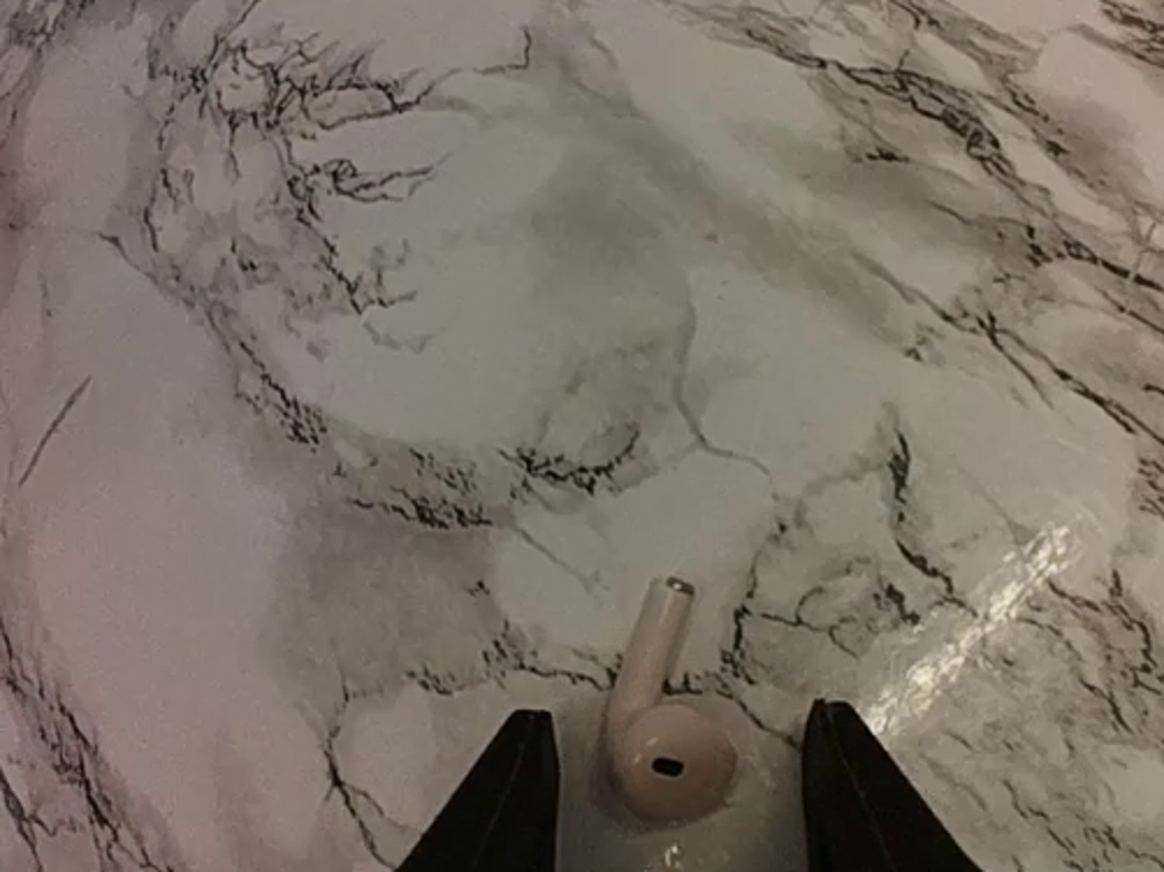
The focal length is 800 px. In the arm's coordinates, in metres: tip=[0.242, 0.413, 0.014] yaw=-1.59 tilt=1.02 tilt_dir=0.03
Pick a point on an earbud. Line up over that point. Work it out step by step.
Earbud: pixel (673, 761)
Going straight down, the gripper lands at: (685, 745)
Error right in the image ≈ -0.002 m
Error up in the image ≈ -0.002 m
Image right, in the arm's axes = (cos(yaw), sin(yaw)) = (cos(-1.59), sin(-1.59)) = (-0.019, -1.000)
Image up, in the arm's axes = (-sin(yaw), cos(yaw)) = (1.000, -0.019)
Move = error right * image right + error up * image up = -0.002 * (-0.019, -1.000) + (-0.002) * (1.000, -0.019) = (-0.002, 0.002) m
New position = tip + move = (0.242, 0.413) + (-0.002, 0.002) = (0.240, 0.415) m
Distance to move = sqrt((-0.002)^2 + 0.002^2) = 0.003 m
Already lined up (within 0.02 m)? 0.003 < 0.02, so yes
